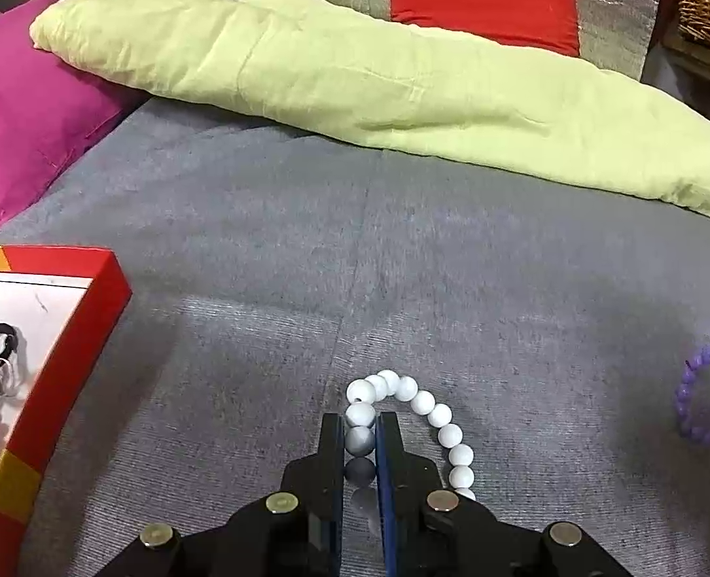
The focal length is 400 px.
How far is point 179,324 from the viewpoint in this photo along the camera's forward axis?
19.0cm

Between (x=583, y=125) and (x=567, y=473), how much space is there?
34.9cm

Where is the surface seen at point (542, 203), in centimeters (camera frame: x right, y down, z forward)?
(15.1, -7.1, 29.7)

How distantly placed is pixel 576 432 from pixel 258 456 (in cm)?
13.6

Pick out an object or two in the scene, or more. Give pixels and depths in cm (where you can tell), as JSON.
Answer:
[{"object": "red tray", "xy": [26, 449], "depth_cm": 11.1}, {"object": "folded light green blanket", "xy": [387, 102], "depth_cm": 32.0}, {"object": "grey bed cover", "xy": [485, 279], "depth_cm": 22.2}, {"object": "white bead bracelet", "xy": [423, 406]}]

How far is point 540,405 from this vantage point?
161mm

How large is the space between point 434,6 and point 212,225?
727 millimetres

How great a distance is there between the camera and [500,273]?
22.7 cm

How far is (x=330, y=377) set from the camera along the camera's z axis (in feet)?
0.567

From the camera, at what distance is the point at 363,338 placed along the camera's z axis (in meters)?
0.190

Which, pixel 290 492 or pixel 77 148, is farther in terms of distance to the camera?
pixel 77 148

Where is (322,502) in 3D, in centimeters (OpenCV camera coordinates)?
(-0.7, 4.6, 7.7)

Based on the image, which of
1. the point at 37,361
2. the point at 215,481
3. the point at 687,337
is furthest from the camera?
the point at 687,337

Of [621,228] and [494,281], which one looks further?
[621,228]

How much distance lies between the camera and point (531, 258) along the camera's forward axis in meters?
0.240

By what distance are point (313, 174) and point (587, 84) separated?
1.090 feet

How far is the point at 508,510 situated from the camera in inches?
5.02

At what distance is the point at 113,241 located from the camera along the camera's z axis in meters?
0.240
